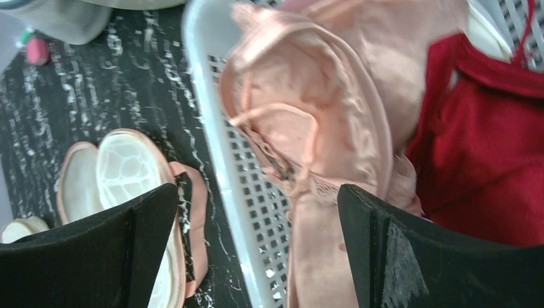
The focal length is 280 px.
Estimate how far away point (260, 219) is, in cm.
24.3
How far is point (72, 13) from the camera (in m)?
0.41
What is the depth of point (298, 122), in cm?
22.0
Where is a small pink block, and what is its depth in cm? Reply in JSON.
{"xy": [36, 46], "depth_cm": 56.4}
